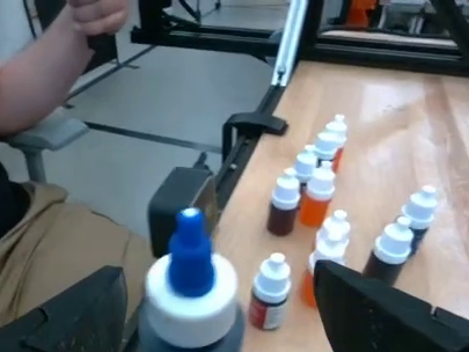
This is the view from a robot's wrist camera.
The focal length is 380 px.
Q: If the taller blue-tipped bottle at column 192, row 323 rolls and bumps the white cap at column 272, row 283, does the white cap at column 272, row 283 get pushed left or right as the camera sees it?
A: right
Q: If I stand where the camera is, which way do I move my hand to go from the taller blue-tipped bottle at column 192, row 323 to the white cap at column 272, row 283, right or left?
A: right
